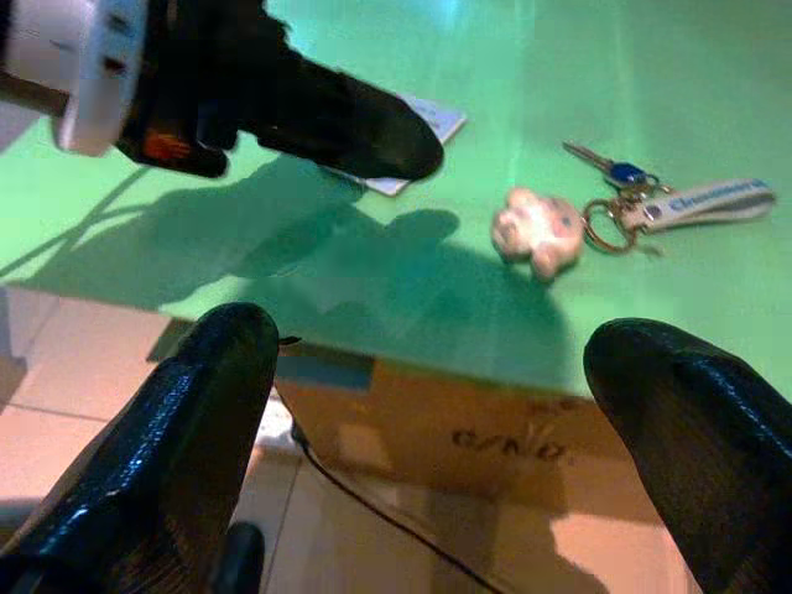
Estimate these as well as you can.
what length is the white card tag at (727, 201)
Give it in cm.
Around 7.3 cm, longest side.
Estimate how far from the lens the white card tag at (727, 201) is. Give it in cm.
22.3 cm.
